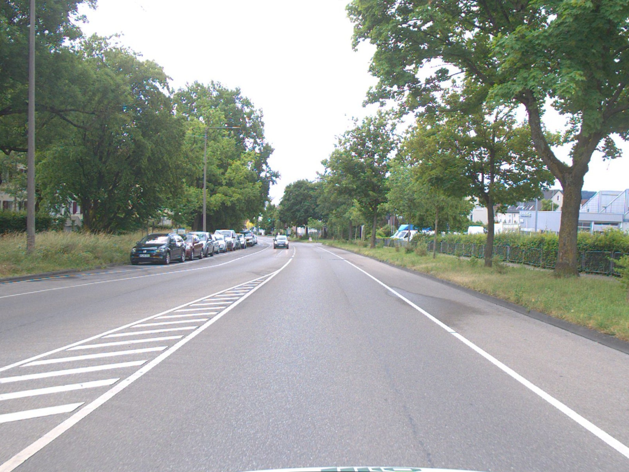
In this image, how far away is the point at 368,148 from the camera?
185ft

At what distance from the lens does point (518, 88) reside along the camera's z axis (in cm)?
1244

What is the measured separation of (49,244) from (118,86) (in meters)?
7.55

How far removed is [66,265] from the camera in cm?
2540

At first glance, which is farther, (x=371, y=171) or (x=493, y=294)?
(x=371, y=171)

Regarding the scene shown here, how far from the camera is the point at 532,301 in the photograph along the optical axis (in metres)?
13.0

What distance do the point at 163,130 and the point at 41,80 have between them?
13.0 meters

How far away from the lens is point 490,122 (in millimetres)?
26909

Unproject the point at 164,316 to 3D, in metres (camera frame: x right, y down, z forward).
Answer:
(-2.85, 1.46, 12.21)

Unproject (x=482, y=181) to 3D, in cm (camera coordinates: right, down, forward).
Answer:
(680, -208, 2538)

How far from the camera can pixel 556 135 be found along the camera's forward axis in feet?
79.9

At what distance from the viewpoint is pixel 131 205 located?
44.6 m

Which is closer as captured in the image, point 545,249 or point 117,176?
point 545,249

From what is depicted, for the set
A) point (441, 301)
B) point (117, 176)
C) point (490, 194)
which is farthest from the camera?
point (117, 176)

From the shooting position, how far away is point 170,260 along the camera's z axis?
31.4 metres

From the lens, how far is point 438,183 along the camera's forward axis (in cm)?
2376

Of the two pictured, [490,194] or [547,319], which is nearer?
[547,319]

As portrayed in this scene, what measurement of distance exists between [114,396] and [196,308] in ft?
24.0

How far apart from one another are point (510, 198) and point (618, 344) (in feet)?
51.1

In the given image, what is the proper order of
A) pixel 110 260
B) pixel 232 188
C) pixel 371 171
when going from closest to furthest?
pixel 110 260 < pixel 371 171 < pixel 232 188

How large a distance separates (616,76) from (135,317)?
1183cm

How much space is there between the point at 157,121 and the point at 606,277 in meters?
34.1

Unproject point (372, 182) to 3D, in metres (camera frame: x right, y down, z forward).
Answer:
(5.12, -4.54, 56.41)
